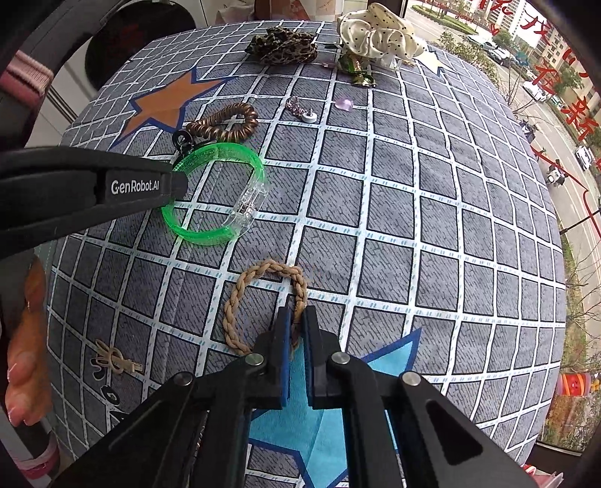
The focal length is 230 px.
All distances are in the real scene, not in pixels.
Between the spot at pixel <367, 211> and the spot at pixel <280, 303>, the distance is 8.2 centimeters.
Between the spot at pixel <363, 254> and the spot at pixel <304, 442>, the distance is 12.5 centimeters.
Between the spot at pixel <473, 325> and the spot at pixel <421, 102>, the distance is 22.8 centimeters.
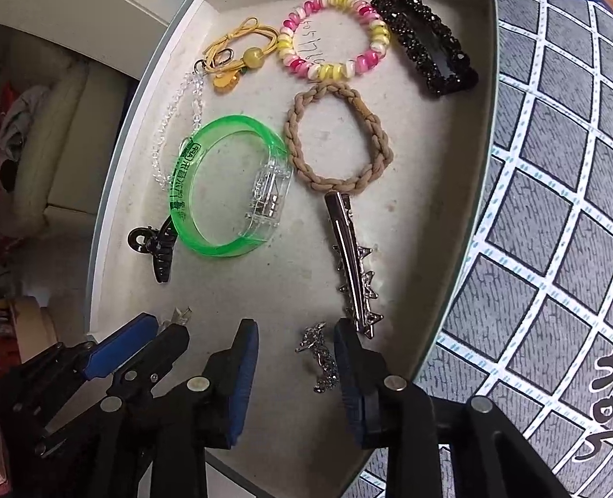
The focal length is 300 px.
Between the black barrette seen at <427, 42> and the silver star clip seen at <350, 263>, the distance is 11.8 centimeters.
Between the spot at pixel <500, 349> and the spot at pixel <263, 218>, the distance is 12.7 centimeters.
Between the spot at pixel <259, 17> and the spot at pixel <462, 289>, the distance is 21.4 centimeters.
